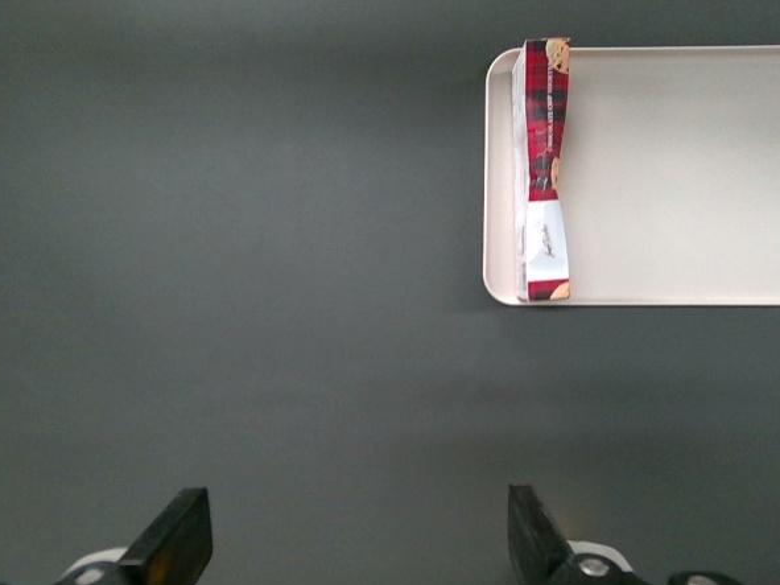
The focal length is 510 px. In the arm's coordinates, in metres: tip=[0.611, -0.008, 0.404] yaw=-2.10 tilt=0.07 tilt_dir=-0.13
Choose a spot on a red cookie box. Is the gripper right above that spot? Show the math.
Red cookie box: at (545, 169)
Going straight down, the gripper lands at: (390, 338)
Error right in the picture ≈ 0.150 m
Error up in the picture ≈ 0.163 m
Picture right, in the arm's axes = (cos(yaw), sin(yaw)) = (cos(-2.10), sin(-2.10)) = (-0.505, -0.863)
Picture up, in the arm's axes = (-sin(yaw), cos(yaw)) = (0.863, -0.505)
Move = error right * picture right + error up * picture up = 0.150 * (-0.505, -0.863) + 0.163 * (0.863, -0.505) = (0.065, -0.212) m
Goal = tip + move = (0.611, -0.008) + (0.065, -0.212) = (0.676, -0.220) m
Distance to move = sqrt(0.065^2 + (-0.212)^2) = 0.222 m
Lined up (within 0.02 m)? 0.222 >= 0.02, so no
